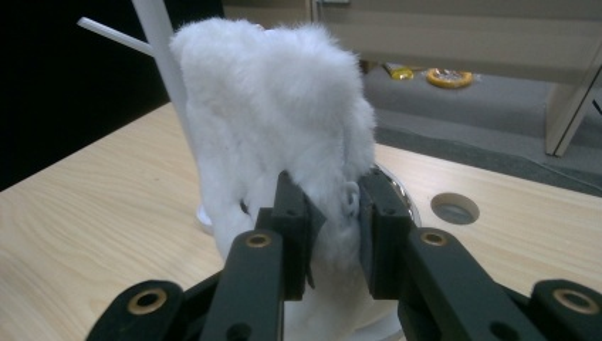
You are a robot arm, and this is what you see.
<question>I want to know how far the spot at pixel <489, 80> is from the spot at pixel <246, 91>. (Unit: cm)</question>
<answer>235.7 centimetres</answer>
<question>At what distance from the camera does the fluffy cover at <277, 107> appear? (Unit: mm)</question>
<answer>90 millimetres</answer>
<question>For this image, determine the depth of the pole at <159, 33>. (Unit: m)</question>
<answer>0.230 metres</answer>
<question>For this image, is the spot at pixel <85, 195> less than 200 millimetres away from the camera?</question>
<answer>no</answer>
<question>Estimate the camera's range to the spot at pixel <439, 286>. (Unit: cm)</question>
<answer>5.6 centimetres</answer>
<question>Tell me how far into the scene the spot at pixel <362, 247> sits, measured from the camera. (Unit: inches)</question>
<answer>3.4 inches</answer>
